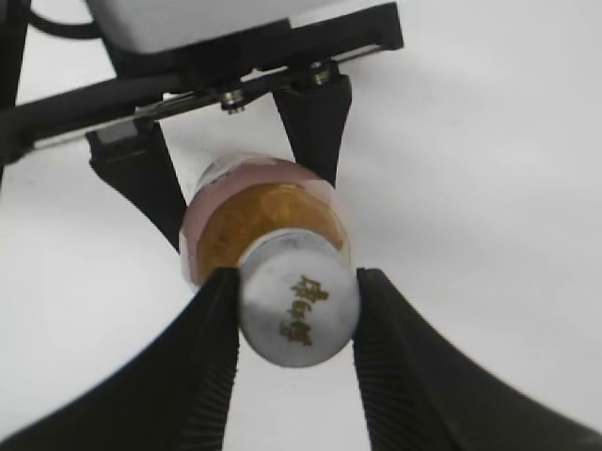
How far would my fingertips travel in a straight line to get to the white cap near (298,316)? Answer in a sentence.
The gap between the jaw tips and the white cap near (298,316) is about 0.4 inches.
